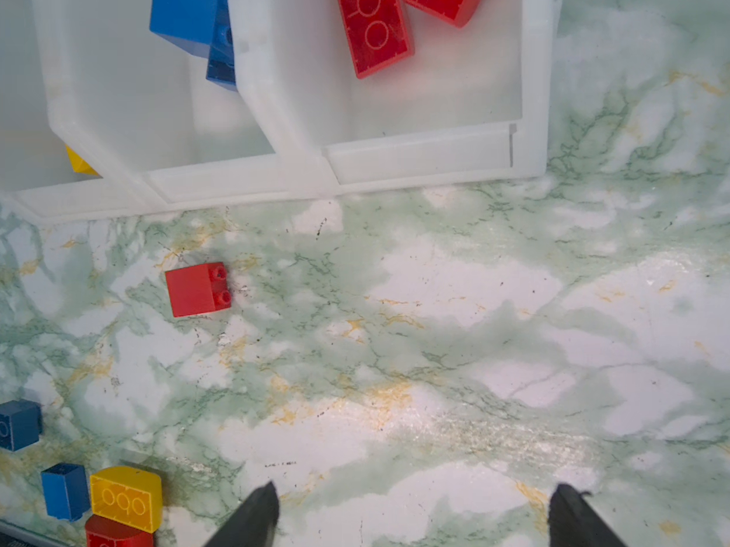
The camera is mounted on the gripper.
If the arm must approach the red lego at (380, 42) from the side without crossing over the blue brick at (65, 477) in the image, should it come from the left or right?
right
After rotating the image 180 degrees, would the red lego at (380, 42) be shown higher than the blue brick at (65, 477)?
no
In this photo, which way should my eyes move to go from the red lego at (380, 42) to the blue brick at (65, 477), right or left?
left
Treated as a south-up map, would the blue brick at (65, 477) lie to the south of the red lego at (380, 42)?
no
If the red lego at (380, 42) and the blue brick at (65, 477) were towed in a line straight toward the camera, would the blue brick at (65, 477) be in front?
no
